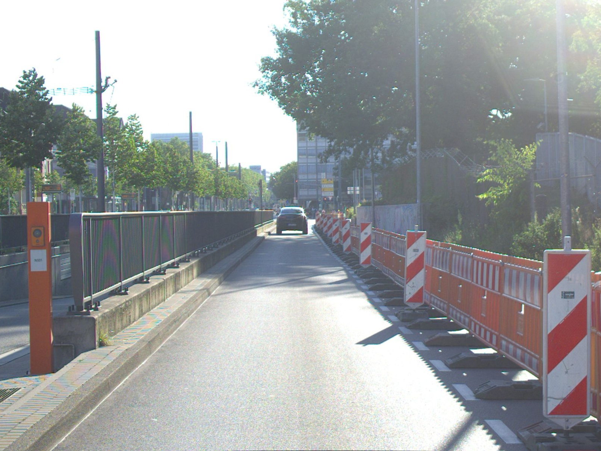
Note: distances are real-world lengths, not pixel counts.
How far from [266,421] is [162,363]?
3615mm

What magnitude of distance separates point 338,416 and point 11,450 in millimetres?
2853

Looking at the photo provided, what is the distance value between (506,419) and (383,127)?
202 feet

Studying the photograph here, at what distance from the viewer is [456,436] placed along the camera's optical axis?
8.90m

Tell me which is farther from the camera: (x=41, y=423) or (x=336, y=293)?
(x=336, y=293)

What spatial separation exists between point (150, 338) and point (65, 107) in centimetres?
3082

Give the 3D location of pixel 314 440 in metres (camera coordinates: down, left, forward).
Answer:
(1.44, -0.10, 8.67)

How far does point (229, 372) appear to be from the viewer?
12188mm

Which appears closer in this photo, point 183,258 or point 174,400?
point 174,400

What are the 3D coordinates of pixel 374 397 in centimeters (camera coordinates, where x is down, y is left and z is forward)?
(142, -62, 1071)

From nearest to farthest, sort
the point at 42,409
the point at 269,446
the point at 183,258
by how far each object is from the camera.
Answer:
the point at 269,446 → the point at 42,409 → the point at 183,258

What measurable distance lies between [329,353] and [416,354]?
3.15 feet

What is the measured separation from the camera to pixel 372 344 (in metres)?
15.2

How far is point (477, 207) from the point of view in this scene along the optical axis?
46.3m

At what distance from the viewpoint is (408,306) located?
834 inches

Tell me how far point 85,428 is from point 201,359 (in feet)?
15.1

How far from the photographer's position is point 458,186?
5235 centimetres

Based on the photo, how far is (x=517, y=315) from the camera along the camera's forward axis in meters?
12.5

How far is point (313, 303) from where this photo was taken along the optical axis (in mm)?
21583

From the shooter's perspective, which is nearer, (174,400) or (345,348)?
(174,400)

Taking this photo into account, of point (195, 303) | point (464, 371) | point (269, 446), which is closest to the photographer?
point (269, 446)

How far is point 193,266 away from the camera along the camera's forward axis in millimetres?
23468

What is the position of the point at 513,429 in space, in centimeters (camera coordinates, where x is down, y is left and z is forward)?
(145, -153, 921)
